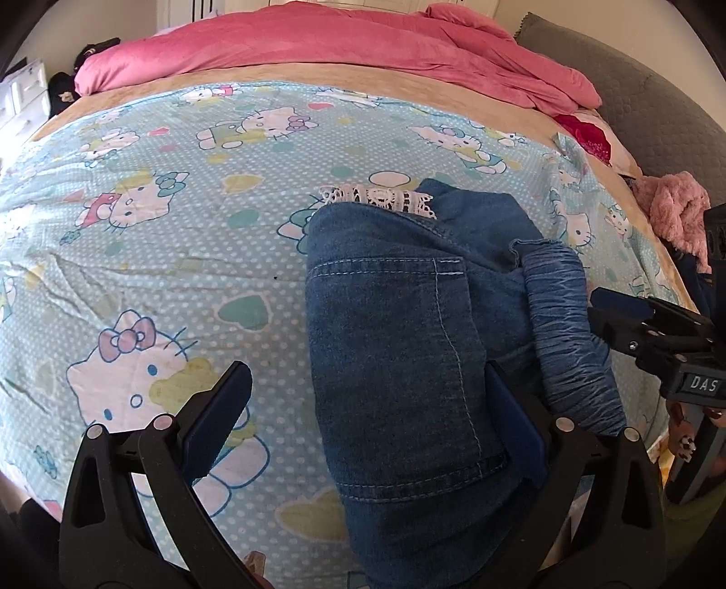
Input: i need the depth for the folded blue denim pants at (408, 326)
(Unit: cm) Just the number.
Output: 10.5
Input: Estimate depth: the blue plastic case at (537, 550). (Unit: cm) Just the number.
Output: Not in the image.
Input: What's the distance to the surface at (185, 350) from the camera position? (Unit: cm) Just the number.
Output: 12.1
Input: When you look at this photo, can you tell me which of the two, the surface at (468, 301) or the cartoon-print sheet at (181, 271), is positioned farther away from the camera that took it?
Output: cartoon-print sheet at (181, 271)
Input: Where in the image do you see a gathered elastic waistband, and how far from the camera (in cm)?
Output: (566, 326), 9.3 cm
